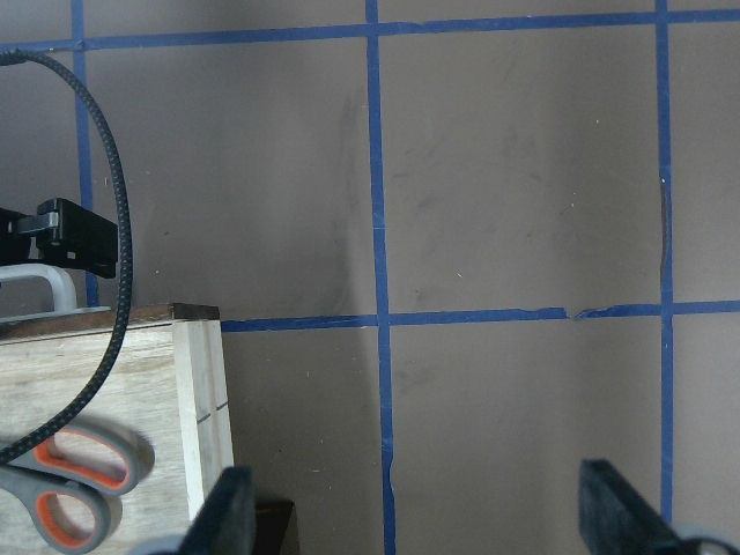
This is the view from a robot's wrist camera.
[request] Operator question: how far should I jog the arm left/right and up/down to center on the scissors near (39, 476)? Answer in a sentence.
[reply] Shift it 221 mm left and 83 mm down.
[request] Along the gripper's pointing direction, would the scissors near (39, 476) lie beyond a 67 mm advance? Write 1 for yes and 0 for no.
[reply] 1
